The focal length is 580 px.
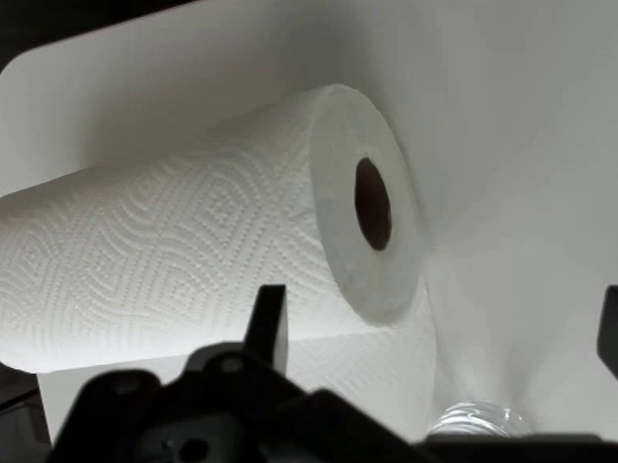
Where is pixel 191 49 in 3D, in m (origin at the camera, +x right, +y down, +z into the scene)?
(-0.080, -0.125, 0.409)

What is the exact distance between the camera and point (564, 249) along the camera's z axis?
0.308 metres

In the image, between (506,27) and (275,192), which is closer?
(275,192)

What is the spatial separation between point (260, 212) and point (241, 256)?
2.3cm

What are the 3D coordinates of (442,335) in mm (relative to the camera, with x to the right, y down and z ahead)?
(81, 63, 352)

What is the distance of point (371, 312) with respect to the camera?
0.267 metres

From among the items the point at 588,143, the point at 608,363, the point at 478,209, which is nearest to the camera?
the point at 608,363

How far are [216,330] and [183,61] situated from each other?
0.211 m

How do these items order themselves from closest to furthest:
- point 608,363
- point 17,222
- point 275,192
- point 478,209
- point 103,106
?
point 608,363 < point 275,192 < point 478,209 < point 17,222 < point 103,106

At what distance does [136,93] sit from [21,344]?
7.60 inches

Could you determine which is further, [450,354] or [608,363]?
[450,354]

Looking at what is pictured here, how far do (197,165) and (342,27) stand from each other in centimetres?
13.5

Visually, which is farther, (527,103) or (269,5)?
(269,5)

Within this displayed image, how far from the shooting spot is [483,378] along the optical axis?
343 millimetres

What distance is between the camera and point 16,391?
3.796 ft

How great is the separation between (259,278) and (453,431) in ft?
0.543

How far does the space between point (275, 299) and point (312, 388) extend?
0.274 meters

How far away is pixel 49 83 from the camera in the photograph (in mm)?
485

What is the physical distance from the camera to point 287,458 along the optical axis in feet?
0.300

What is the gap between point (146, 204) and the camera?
0.296m

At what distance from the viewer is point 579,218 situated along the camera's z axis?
0.302 metres

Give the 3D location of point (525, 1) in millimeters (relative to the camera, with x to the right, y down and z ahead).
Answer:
(111, -119, 298)

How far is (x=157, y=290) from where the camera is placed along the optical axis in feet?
0.974
